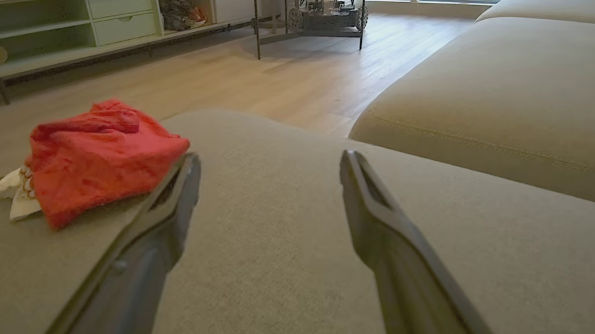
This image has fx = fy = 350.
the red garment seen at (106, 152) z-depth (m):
0.335
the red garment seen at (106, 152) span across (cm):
14.6
